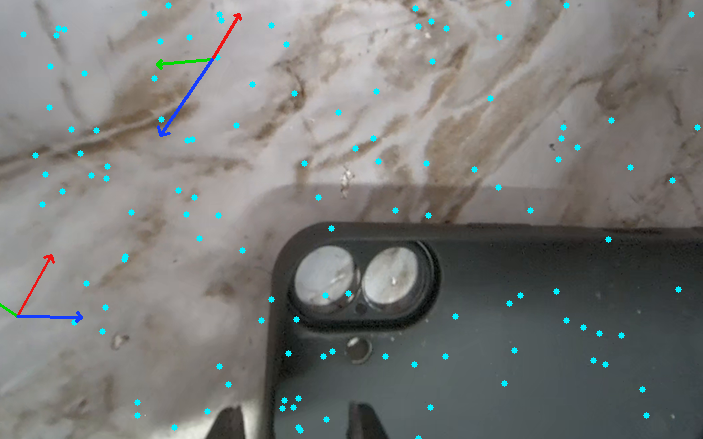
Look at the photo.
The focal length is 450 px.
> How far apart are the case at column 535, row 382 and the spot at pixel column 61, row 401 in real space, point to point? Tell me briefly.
approx 0.126 meters
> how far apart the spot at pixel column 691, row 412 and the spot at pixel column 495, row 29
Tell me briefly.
Roughly 0.129 meters.
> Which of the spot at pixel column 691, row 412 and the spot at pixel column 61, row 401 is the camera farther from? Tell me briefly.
Looks like the spot at pixel column 691, row 412.
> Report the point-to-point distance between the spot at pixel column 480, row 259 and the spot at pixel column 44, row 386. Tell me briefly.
About 0.111 meters, straight-line.
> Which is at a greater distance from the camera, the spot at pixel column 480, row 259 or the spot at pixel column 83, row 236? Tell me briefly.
The spot at pixel column 480, row 259, I'd say.
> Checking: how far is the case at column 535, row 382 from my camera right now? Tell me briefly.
Close to 0.142 meters.
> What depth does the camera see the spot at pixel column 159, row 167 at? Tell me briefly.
0.099 meters from the camera.
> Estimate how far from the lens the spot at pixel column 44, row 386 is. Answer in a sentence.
It's about 0.100 meters away.
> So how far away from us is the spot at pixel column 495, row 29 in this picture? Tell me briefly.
Roughly 0.118 meters.
